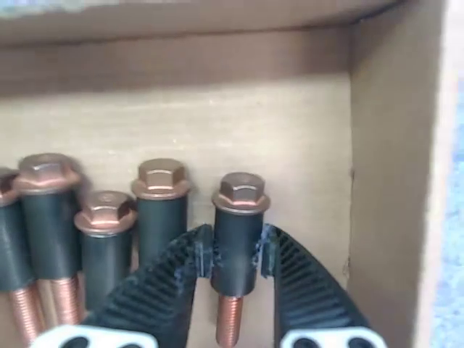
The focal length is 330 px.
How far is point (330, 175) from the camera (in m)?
0.129
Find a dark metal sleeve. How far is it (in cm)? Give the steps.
Pixel: (237, 232)
Edge pixels: (213, 252), (258, 256)
Apparent size = sqrt((258 - 213)^2 + (256 - 252)^2) = 45 px
True size: about 1.6 cm
Distance = focal length * true size / apparent size = 330 * 1.6 / 45 = 11.7 cm
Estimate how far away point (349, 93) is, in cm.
12.0
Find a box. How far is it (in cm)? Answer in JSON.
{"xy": [324, 97], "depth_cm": 12.0}
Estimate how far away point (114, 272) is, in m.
0.121
